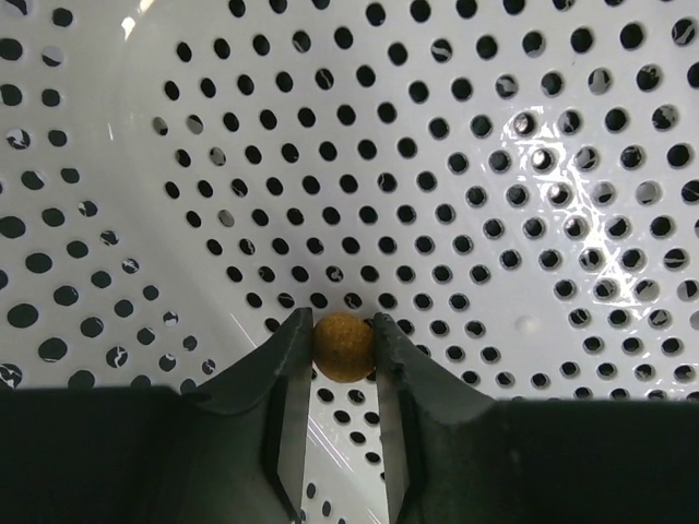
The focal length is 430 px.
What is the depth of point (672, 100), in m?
0.11
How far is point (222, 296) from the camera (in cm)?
15.6
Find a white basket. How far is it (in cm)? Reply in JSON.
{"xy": [470, 169], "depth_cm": 12.7}
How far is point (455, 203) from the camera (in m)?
0.13
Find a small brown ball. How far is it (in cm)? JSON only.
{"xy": [343, 341], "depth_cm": 13.7}
